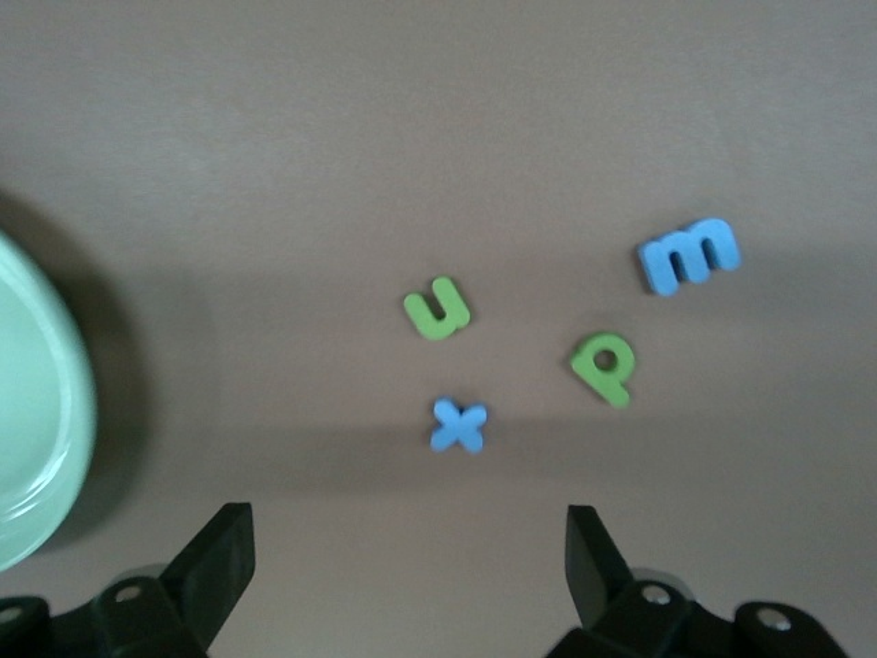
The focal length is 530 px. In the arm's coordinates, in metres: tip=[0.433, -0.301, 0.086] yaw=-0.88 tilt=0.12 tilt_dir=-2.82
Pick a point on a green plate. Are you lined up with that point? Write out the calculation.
Green plate: at (47, 383)
Spot straight below the gripper: (429, 429)
Error right in the picture ≈ -0.182 m
Error up in the picture ≈ 0.023 m
Picture right, in the arm's axes = (cos(yaw), sin(yaw)) = (cos(-0.88), sin(-0.88)) = (0.637, -0.771)
Picture up, in the arm's axes = (-sin(yaw), cos(yaw)) = (0.771, 0.637)
Move = error right × picture right + error up × picture up = -0.182 × (0.637, -0.771) + 0.023 × (0.771, 0.637) = (-0.098, 0.155) m
New position = tip + move = (0.433, -0.301) + (-0.098, 0.155) = (0.335, -0.146) m
Length of the move = √((-0.098)² + 0.155²) = 0.183 m
Lined up (within 0.02 m)? 0.183 ≥ 0.02, so no
